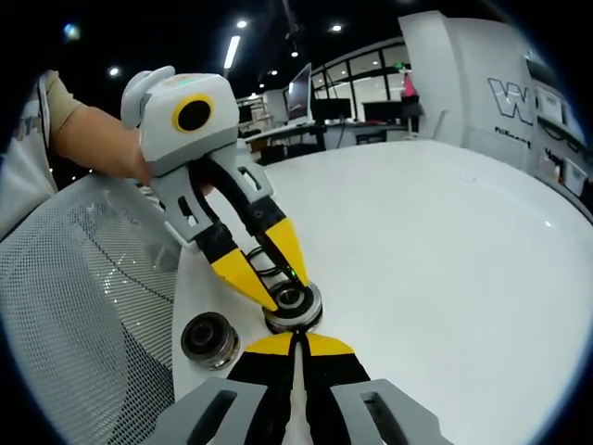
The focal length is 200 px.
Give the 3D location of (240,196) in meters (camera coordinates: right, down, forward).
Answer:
(-0.042, -0.028, 0.134)

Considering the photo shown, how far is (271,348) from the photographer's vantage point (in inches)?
3.42

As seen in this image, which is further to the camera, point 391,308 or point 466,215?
point 466,215

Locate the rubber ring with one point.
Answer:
(316, 304)

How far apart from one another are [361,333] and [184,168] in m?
0.171

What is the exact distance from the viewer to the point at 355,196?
0.287m

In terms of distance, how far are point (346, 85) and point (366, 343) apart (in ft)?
13.747

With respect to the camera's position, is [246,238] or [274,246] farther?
[246,238]

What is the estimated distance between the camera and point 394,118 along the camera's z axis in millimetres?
2063

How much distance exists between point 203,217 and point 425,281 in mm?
176

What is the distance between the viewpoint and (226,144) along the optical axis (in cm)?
13.9

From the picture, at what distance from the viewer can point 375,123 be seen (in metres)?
1.792

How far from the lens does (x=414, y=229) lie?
196 millimetres

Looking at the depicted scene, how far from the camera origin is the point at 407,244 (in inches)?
7.01

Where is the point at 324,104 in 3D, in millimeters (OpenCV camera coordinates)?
(317, -1613, 2034)

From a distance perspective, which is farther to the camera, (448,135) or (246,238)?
(448,135)

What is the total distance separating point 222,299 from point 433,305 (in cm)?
17.2

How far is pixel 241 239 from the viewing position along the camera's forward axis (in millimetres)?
234
